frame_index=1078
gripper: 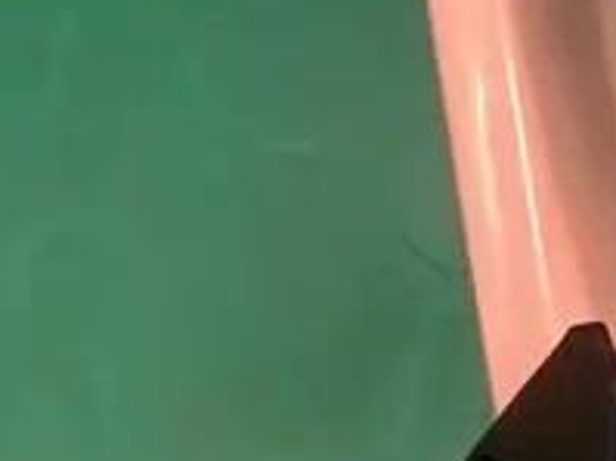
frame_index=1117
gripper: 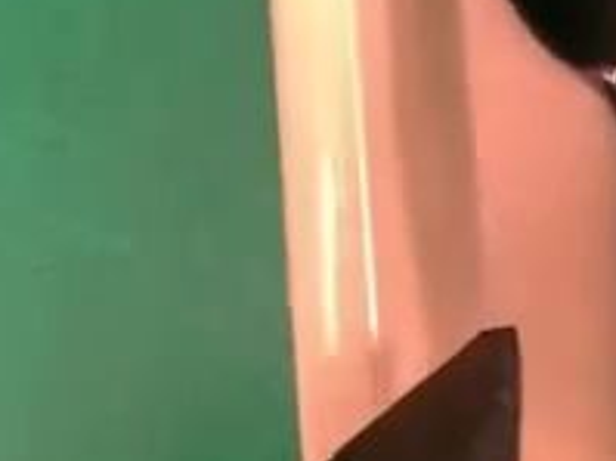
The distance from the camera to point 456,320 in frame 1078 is 152 mm.
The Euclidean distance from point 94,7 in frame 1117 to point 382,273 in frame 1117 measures 56 mm.
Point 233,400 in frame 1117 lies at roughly 139 mm from the camera.
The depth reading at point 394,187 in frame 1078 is 154 mm.
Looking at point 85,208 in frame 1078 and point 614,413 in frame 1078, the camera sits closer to point 614,413 in frame 1078.
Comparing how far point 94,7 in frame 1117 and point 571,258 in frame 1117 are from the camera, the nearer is point 571,258 in frame 1117.
